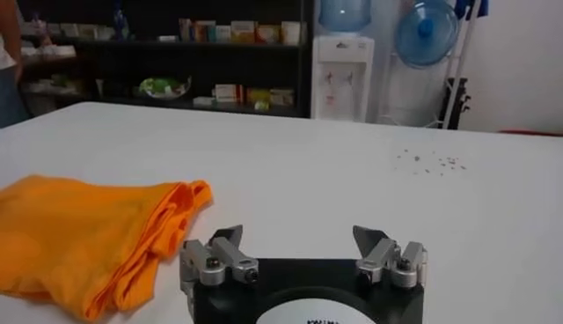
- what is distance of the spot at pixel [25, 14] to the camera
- 82.2 in
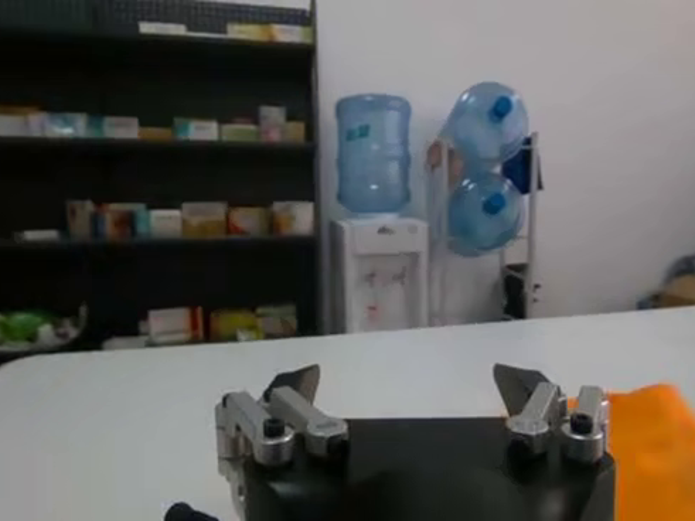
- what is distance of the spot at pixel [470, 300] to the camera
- 79.5 in
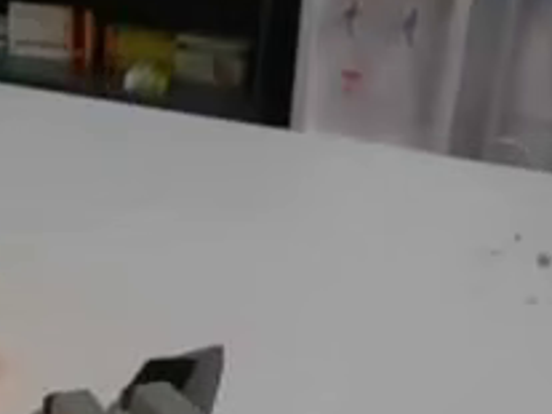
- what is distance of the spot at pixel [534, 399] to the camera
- 15.3 in
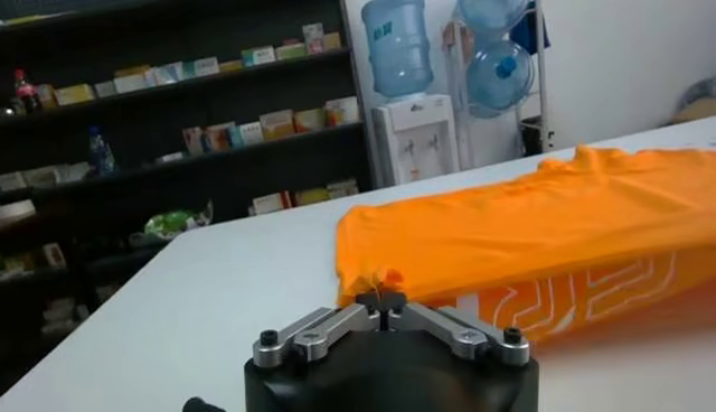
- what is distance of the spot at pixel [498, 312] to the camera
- 9.9 in
